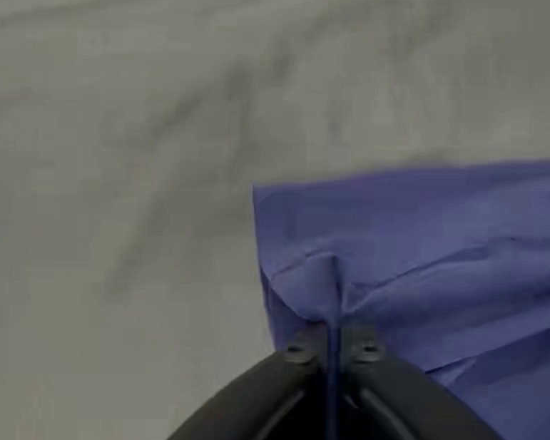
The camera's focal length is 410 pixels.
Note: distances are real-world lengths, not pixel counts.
- Between the spot at pixel (119, 290) and the spot at pixel (63, 110), what's the distance?
- 0.145 m
- which is nearer, the spot at pixel (63, 110) or the spot at pixel (418, 205)
- The spot at pixel (418, 205)
- Which object has the greater depth, the spot at pixel (119, 290) or the spot at pixel (4, 60)?
- The spot at pixel (4, 60)
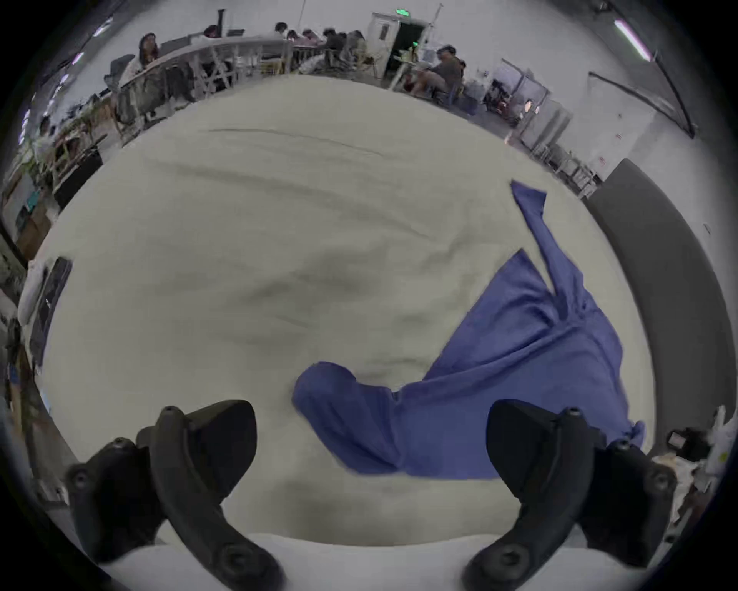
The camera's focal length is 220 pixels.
- Between the spot at pixel (439, 274) and the spot at pixel (458, 434), what's the distance?
- 0.153 m
- which is nearer, the spot at pixel (482, 388) or the spot at pixel (480, 240)
- The spot at pixel (482, 388)
- Which object has the greater depth, the spot at pixel (458, 434) or the spot at pixel (244, 204)?
- The spot at pixel (244, 204)
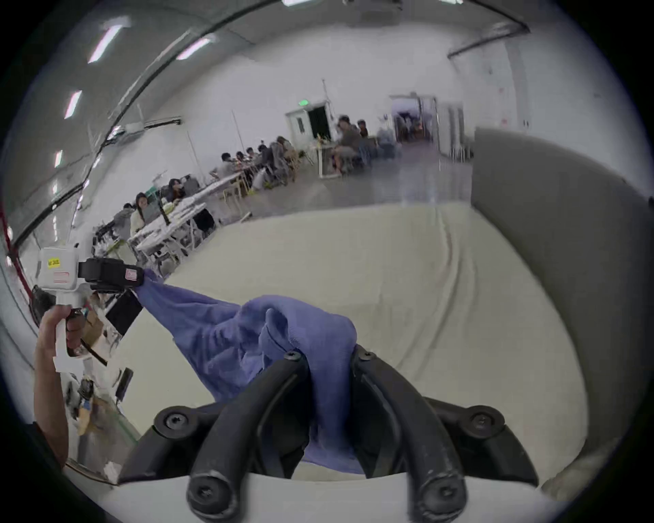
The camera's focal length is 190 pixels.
- Between the spot at pixel (376, 321) and the spot at pixel (238, 230), what's the distance?
- 1.230 m
- which is nearer, the spot at pixel (376, 321) or the spot at pixel (229, 266)
- The spot at pixel (376, 321)
- Which object has the greater depth, the spot at pixel (322, 308) or the spot at pixel (238, 230)?
- The spot at pixel (238, 230)
